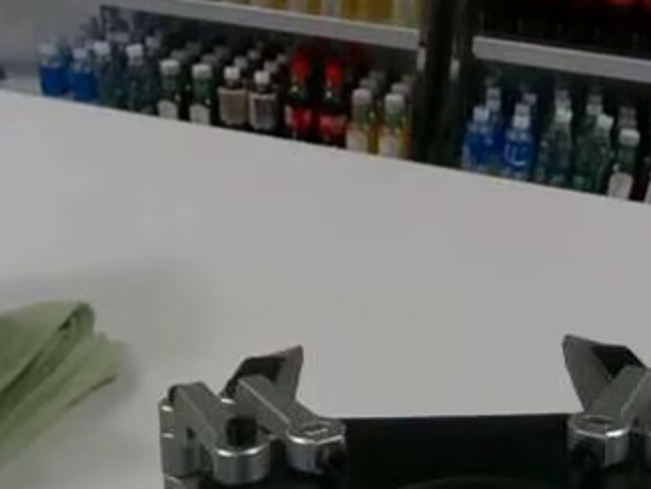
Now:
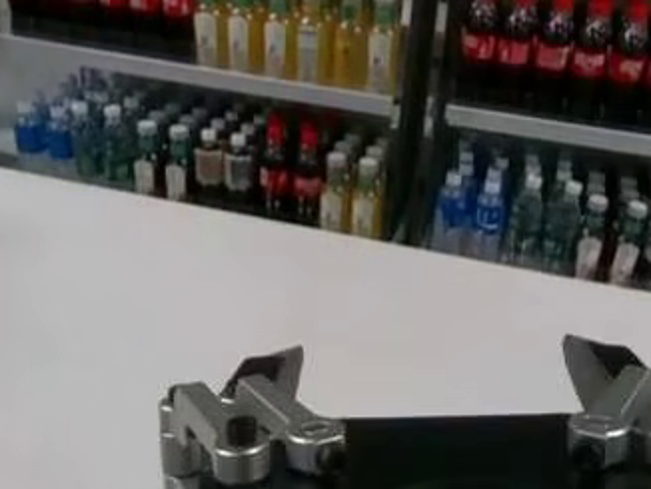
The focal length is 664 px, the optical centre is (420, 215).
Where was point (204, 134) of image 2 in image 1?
[227, 73]
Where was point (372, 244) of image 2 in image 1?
[406, 164]
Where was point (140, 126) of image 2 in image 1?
[163, 66]
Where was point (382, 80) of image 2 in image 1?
[408, 13]
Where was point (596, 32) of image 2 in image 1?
out of view
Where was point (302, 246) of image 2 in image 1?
[335, 166]
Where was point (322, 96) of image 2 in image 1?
[347, 31]
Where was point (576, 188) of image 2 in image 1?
[606, 122]
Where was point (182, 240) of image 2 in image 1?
[214, 161]
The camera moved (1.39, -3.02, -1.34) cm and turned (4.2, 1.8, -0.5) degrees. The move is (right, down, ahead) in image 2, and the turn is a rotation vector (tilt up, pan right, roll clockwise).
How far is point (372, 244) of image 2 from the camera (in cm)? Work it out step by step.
Same point in image 1: (406, 164)
Lens distortion: small
With the camera's turn undone = (406, 164) rotated by (-4.2, -1.8, 0.5) degrees = (385, 213)
Shift in y = 213 - 244 = -31 px
Pixels from centre = 213 - 215 = -2 px
Depth = (focal length * move down - pixels from centre * move ahead) / shift = (664 * (-3.02) - (-2) * (-1.34)) / (-31) = (-2005.28 - 2.68) / (-31) = -2007.96 / (-31) = 64.8 cm
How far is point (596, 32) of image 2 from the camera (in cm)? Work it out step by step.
Same point in image 1: out of view, so can't triangulate
Depth ≈ 125.3 cm
